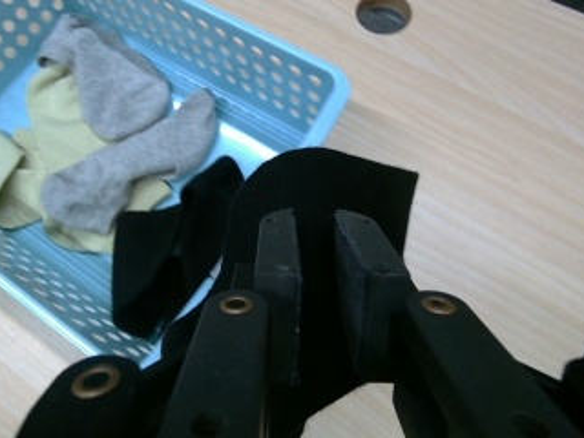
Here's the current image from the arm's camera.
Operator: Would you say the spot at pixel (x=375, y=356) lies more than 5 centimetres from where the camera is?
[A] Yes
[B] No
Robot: A
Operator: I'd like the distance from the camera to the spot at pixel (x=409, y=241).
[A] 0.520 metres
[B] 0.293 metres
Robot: B
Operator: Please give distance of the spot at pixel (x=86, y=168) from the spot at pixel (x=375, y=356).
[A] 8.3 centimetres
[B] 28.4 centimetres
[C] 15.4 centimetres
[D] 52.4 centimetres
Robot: B
